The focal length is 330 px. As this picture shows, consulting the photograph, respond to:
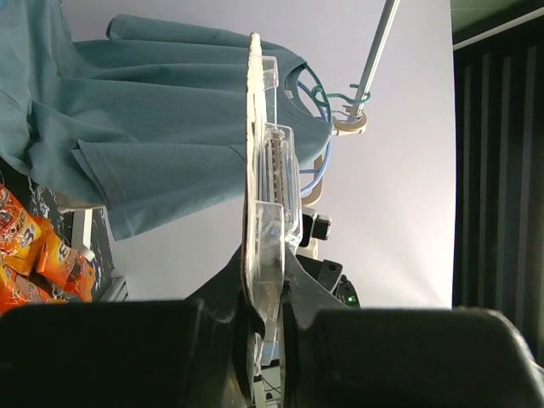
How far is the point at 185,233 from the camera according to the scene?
831 millimetres

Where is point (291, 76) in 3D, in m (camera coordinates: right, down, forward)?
(0.037, -0.255, 0.649)

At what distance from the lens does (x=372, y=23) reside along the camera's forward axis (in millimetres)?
826

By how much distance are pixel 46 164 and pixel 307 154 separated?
14.02 inches

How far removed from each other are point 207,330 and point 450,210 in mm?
1069

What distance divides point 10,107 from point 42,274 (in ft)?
0.66

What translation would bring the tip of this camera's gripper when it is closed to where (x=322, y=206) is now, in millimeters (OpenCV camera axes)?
(136, -20, 751)

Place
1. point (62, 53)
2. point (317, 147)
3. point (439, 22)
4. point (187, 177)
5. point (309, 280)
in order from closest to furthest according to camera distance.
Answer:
point (309, 280) → point (187, 177) → point (317, 147) → point (62, 53) → point (439, 22)

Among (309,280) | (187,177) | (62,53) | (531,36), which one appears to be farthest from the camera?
(531,36)

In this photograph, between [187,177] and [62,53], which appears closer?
[187,177]

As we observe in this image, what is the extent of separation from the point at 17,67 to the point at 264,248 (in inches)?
18.23

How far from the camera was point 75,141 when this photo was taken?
45.2cm

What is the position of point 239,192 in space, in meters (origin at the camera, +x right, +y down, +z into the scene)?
(-0.048, -0.021, 0.474)

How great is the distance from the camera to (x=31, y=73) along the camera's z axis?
449 millimetres

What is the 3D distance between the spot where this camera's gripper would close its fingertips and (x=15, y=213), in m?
0.34

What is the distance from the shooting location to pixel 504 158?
1961 millimetres

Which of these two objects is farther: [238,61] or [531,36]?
[531,36]

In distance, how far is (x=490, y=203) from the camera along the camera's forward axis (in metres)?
2.07

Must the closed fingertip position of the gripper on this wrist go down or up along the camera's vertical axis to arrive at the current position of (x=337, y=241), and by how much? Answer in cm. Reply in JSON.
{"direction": "down", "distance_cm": 7.8}

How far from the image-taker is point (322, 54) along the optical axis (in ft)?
2.68

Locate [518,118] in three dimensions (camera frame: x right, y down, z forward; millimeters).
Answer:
(1409, -509, 1885)

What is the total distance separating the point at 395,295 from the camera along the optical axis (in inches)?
39.34

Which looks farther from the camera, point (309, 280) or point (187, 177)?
point (187, 177)

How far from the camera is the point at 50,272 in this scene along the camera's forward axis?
1.358 feet

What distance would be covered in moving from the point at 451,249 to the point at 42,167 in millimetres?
1034

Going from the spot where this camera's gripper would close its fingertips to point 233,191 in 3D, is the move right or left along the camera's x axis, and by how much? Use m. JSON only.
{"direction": "left", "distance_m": 0.054}

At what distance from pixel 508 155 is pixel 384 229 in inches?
59.61
